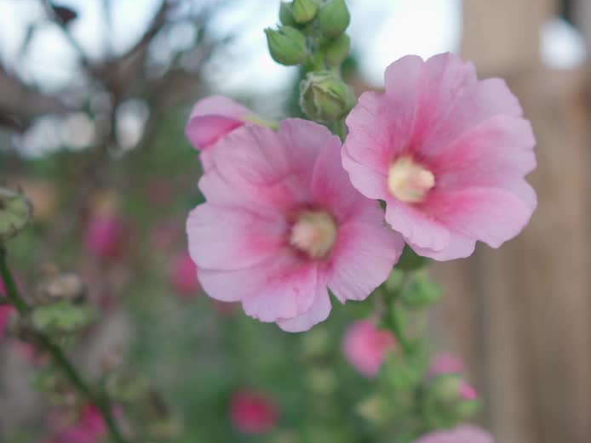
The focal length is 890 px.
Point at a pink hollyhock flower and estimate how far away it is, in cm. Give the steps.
Location: (286, 226)
Edges: (216, 144), (347, 298)
Apparent size = √((347 - 216)² + (298 - 144)²) = 202 px
Real size ≈ 7.4 cm
Depth = focal length × real size / apparent size = 890 × 7.4 / 202 = 32.6 cm
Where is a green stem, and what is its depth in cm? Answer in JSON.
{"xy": [77, 377], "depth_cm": 37.9}
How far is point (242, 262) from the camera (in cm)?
32.5
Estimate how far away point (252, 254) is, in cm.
33.0
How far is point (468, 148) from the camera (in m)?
0.34
